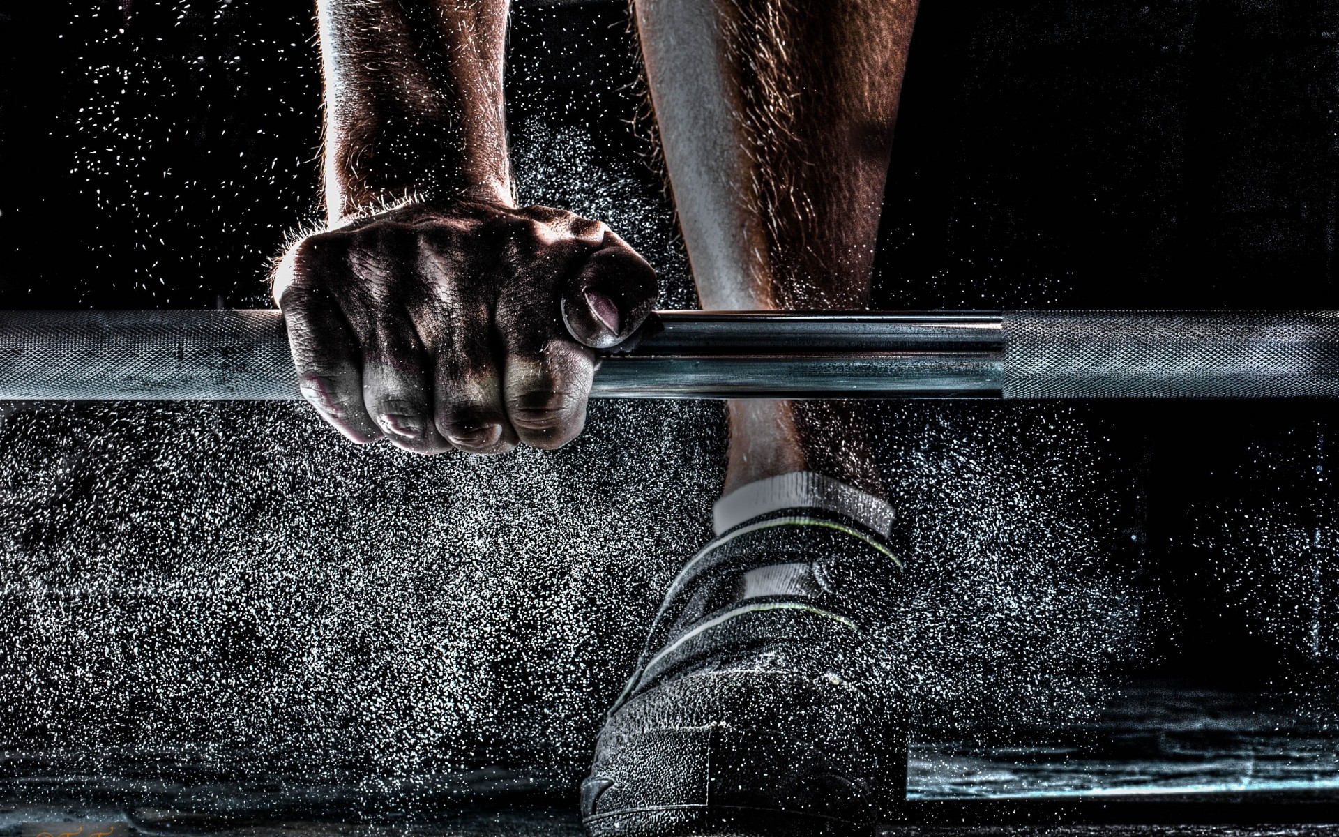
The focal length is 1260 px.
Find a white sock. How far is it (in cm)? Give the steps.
Position in the image: (801, 499)
Edges: (718, 500), (892, 508)
Size in the image = √((892 − 718)² + (508 − 500)²) = 174 px
True size ≈ 7.3 cm
Depth = focal length × true size / size in the image = 1260 × 7.3 / 174 = 52.9 cm
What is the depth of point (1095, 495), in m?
0.698
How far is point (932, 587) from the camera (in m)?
0.685
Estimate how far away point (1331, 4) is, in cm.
68.8
